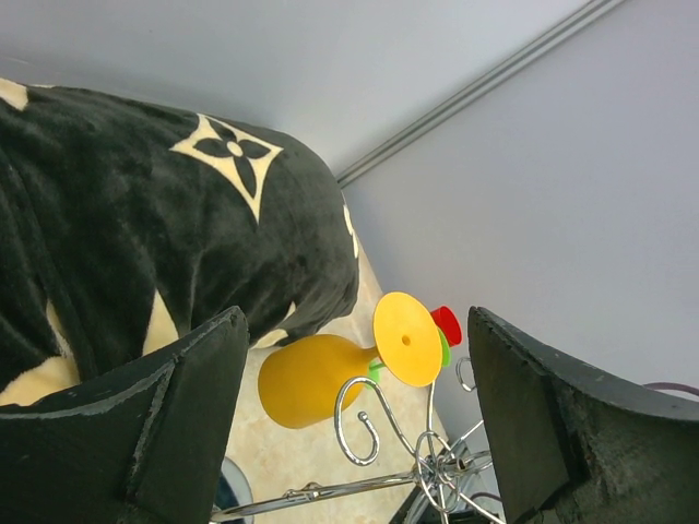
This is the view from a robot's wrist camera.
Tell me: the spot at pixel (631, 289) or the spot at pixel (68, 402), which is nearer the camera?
The spot at pixel (68, 402)
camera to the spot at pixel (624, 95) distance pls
32.0 in
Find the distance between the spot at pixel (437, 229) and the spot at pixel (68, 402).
38.9 in
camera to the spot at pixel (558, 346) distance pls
35.6 in
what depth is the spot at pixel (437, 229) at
40.2 in
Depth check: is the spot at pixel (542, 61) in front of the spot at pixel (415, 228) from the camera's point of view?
Yes
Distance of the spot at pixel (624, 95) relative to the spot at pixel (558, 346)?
20.3 in
